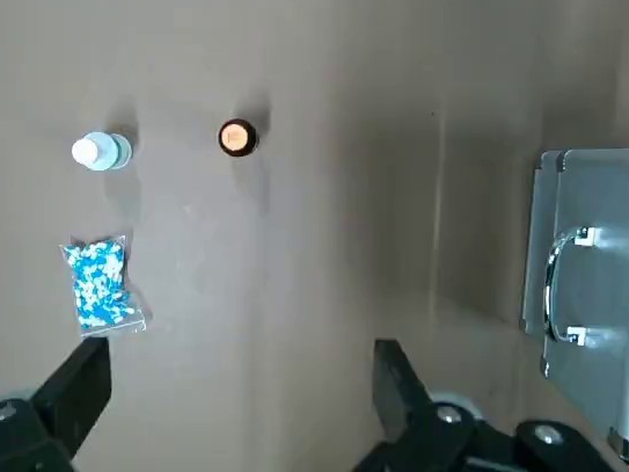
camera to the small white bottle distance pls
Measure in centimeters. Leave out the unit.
51.7
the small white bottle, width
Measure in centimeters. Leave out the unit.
4.4
